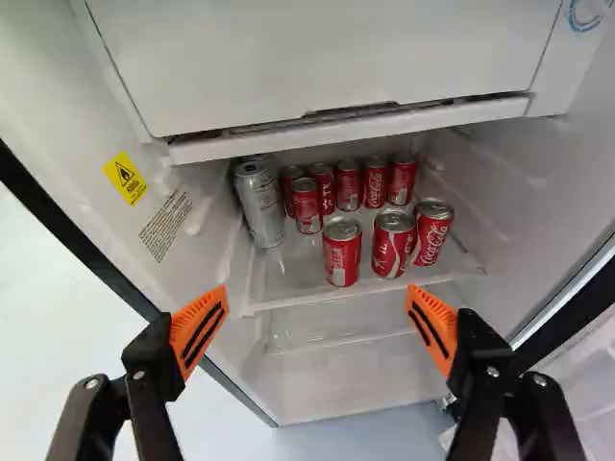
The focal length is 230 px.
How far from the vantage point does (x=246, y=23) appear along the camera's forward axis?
0.481 feet

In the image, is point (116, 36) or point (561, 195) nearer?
point (116, 36)

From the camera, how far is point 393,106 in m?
0.21

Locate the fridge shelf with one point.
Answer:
(288,299)

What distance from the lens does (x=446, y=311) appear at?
0.14 metres

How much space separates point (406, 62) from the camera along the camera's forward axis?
0.18 meters

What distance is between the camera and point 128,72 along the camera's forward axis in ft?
0.51

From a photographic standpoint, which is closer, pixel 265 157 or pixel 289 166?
pixel 265 157

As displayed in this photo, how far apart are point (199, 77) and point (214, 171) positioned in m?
0.17

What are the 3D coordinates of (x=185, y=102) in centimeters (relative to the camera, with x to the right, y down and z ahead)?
(-9.9, -10.4, 17.2)

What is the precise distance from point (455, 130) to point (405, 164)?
0.10 meters

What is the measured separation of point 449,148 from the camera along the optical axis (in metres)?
0.41

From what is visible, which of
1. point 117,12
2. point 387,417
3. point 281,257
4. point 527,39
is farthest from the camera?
point 387,417

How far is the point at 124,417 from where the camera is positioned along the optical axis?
10.7cm

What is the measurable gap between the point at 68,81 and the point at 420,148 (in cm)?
52.4

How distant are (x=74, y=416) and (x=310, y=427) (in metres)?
0.61

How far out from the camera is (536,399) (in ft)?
0.30

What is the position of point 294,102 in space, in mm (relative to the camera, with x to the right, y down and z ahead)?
(-18, -110, 184)
